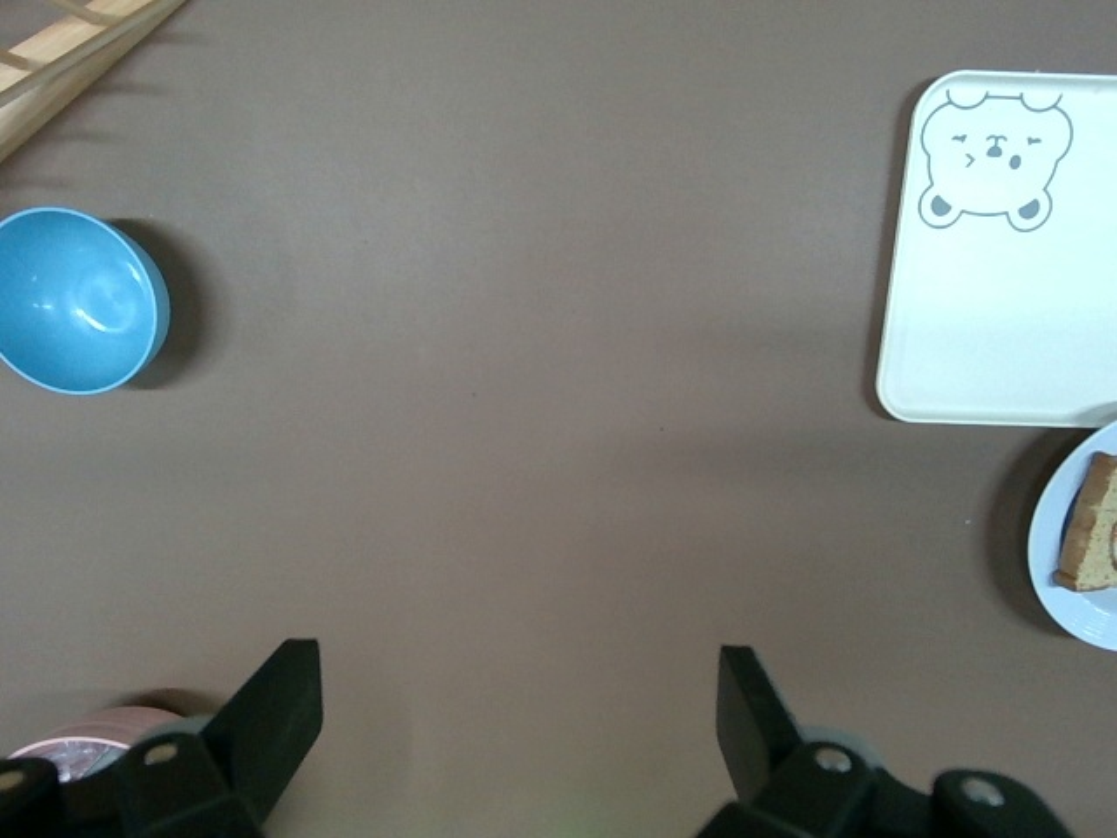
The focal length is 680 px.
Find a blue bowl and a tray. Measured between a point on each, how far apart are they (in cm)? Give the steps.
Blue bowl: pixel (82, 292), depth ~ 51.7 cm
Tray: pixel (999, 336), depth ~ 54.3 cm
Offset across the image ~ 72.4 cm
Depth offset = 54.3 - 51.7 = 2.6 cm
Total distance = sqrt(offset across the image**2 + depth offset**2) = sqrt(72.4**2 + 2.6**2) = 72.4 cm
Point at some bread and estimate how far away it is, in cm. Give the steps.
Position in the image: (1088, 557)
Edges: (1085, 475), (1085, 590)
Apparent size = 590 - 475 = 115 px
Actual size ~ 9.2 cm
Depth = focal length * actual size / apparent size = 680 * 9.2 / 115 = 54.4 cm
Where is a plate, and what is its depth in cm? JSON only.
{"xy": [1088, 615], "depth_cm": 56.6}
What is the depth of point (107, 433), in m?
0.554
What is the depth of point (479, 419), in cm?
55.4
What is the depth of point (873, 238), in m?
0.527
